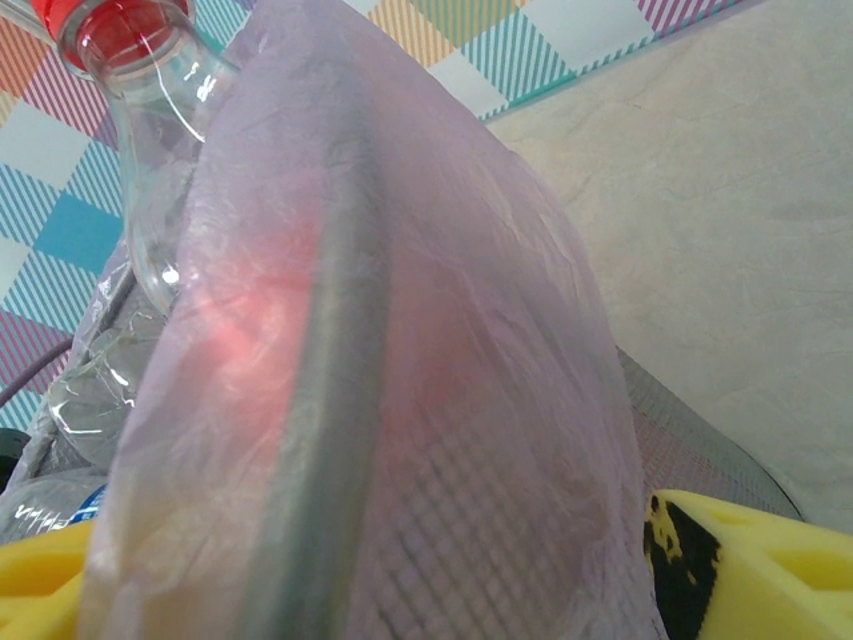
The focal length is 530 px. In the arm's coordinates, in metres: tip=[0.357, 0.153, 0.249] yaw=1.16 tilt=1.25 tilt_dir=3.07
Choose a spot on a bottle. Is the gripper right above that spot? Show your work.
Bottle: at (152, 80)
Spot straight below the gripper: (818, 635)
Gap right in the image ≈ -0.028 m
Gap up in the image ≈ 0.099 m
Image right, in the arm's axes = (cos(yaw), sin(yaw)) = (cos(1.16), sin(1.16)) = (0.399, 0.917)
Image up, in the arm's axes = (-sin(yaw), cos(yaw)) = (-0.917, 0.399)
Move = gap right * image right + gap up * image up = -0.028 * (0.399, 0.917) + 0.099 * (-0.917, 0.399) = (-0.102, 0.014) m
Goal = tip + move = (0.357, 0.153) + (-0.102, 0.014) = (0.255, 0.167) m
Length of the move = sqrt((-0.102)^2 + 0.014^2) = 0.103 m
Lined up (within 0.02 m)? 0.103 >= 0.02, so no
